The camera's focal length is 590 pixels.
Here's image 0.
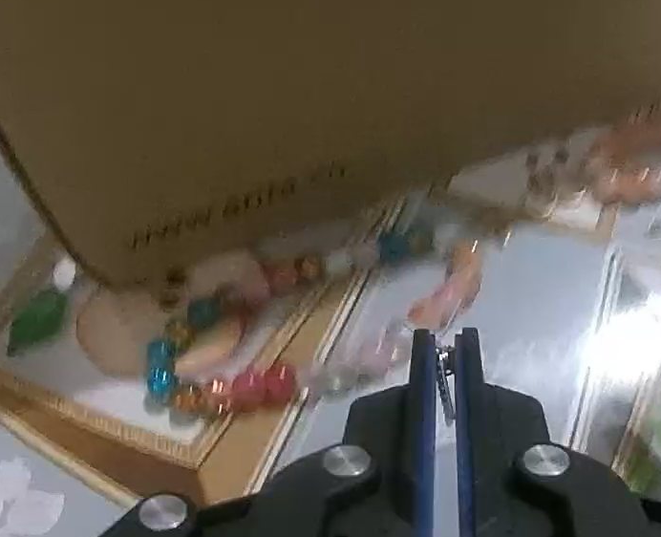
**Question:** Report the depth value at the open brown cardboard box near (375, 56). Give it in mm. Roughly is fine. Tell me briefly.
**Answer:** Approximately 156 mm.

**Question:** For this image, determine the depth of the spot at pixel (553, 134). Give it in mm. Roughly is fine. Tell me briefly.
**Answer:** 214 mm.

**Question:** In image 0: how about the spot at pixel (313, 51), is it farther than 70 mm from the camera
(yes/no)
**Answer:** Yes

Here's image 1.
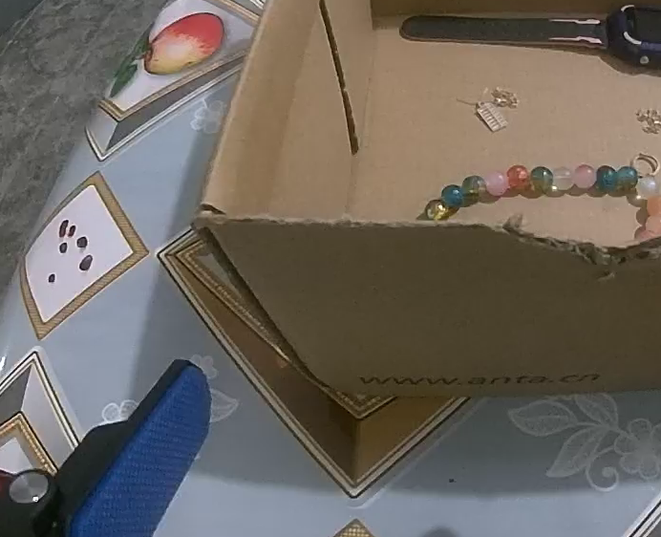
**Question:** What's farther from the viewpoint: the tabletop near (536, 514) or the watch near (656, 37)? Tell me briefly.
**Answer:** The watch is the farther one.

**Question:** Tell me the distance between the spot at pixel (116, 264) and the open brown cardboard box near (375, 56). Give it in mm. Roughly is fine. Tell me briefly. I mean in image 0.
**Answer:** I'd say 108 mm.

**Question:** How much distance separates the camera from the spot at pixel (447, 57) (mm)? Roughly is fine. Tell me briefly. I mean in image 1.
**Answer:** Maybe 280 mm.

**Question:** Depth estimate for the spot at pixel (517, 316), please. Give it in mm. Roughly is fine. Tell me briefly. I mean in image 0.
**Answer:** It's about 175 mm away.

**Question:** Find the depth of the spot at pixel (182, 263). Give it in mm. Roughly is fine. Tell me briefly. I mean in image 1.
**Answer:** I'd say 250 mm.

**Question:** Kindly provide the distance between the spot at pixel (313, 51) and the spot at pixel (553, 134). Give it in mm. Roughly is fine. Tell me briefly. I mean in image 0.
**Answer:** approx 114 mm

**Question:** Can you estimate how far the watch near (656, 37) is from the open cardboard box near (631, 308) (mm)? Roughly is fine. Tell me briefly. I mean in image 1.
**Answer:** I get 199 mm.

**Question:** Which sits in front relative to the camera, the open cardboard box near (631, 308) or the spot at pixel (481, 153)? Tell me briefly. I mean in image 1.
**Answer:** The open cardboard box near (631, 308) is in front.

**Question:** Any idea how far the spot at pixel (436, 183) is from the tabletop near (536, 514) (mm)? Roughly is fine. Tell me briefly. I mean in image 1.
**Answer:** About 140 mm, straight-line.

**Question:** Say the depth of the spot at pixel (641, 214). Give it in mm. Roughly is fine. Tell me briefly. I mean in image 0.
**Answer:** Around 191 mm.

